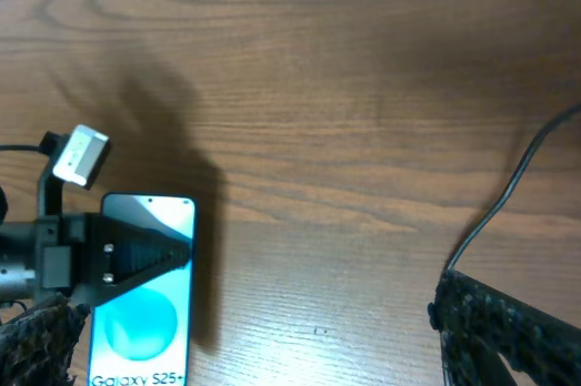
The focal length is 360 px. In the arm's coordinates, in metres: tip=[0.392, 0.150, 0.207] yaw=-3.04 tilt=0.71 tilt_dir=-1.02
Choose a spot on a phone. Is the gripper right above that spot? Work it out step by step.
Phone: pixel (140, 321)
Where the gripper would land: (334, 276)
Offset right in the picture ≈ -0.144 m
Offset up in the picture ≈ -0.035 m
Picture right, in the arm's axes = (cos(yaw), sin(yaw)) = (cos(-3.04), sin(-3.04)) = (-0.995, -0.101)
Picture up, in the arm's axes = (-sin(yaw), cos(yaw)) = (0.101, -0.995)
Move = offset right * picture right + offset up * picture up = -0.144 * (-0.995, -0.101) + (-0.035) * (0.101, -0.995) = (0.140, 0.049) m
New position = tip + move = (0.392, 0.150) + (0.140, 0.049) = (0.532, 0.199) m
Length of the move = sqrt(0.140^2 + 0.049^2) = 0.148 m
Lined up (within 0.02 m)? 0.148 >= 0.02, so no
